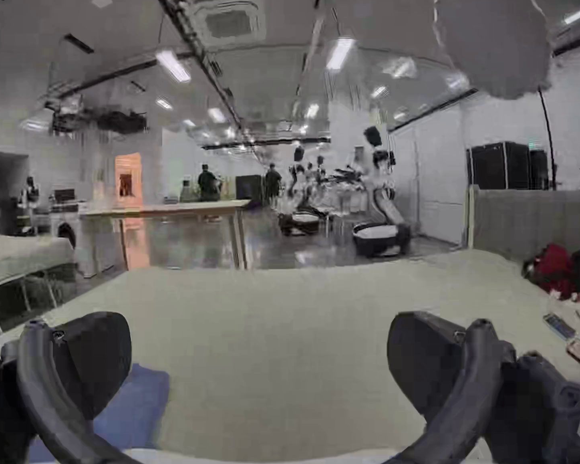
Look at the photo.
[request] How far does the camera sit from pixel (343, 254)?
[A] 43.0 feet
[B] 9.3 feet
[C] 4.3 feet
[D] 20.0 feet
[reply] [B] 9.3 feet
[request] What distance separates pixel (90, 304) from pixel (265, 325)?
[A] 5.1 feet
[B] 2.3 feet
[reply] [B] 2.3 feet
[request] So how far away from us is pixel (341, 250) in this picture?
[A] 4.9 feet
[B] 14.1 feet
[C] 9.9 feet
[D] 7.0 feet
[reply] [C] 9.9 feet
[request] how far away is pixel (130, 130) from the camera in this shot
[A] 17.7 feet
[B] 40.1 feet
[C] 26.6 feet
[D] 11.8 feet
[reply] [A] 17.7 feet
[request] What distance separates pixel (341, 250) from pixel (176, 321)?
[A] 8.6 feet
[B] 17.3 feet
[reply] [A] 8.6 feet
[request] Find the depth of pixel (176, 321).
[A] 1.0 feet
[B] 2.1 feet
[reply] [B] 2.1 feet
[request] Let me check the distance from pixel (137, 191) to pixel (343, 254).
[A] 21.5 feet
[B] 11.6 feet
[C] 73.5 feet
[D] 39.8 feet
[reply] [A] 21.5 feet
